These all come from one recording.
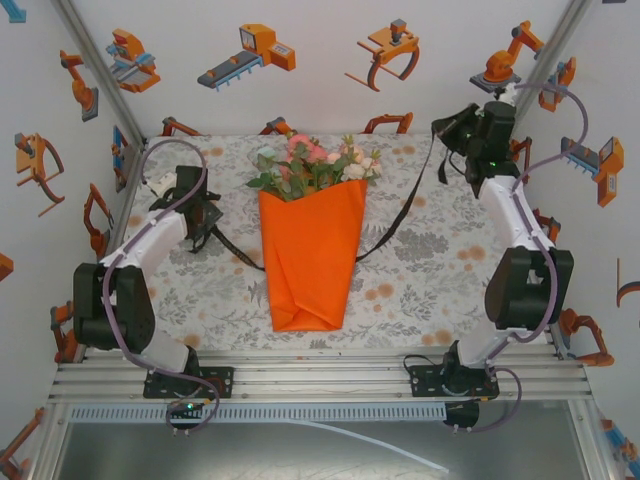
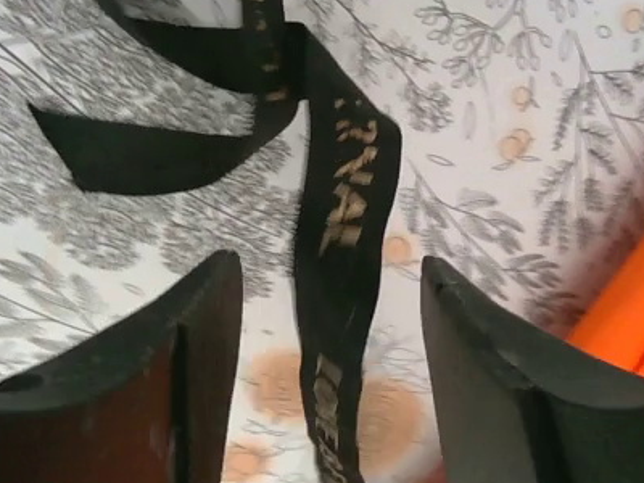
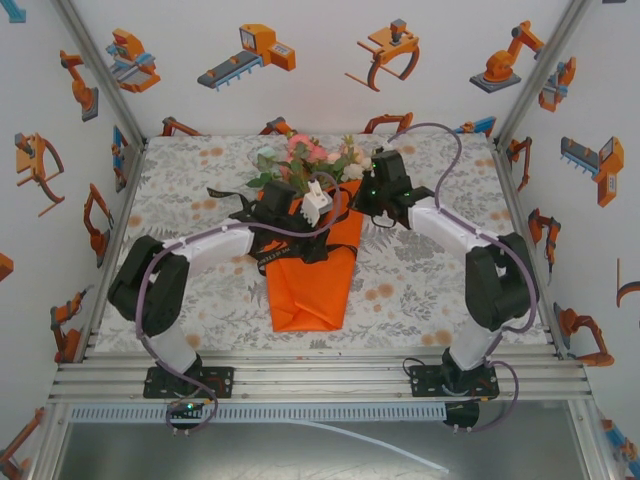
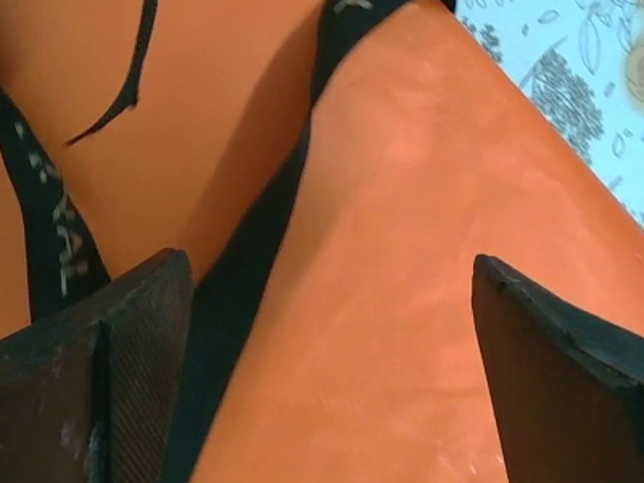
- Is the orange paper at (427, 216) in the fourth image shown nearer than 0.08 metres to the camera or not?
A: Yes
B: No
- B
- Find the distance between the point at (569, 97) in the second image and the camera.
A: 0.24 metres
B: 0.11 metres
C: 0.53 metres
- A
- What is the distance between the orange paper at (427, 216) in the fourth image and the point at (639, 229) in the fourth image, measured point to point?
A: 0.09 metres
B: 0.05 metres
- A
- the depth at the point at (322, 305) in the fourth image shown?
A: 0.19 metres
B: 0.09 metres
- A
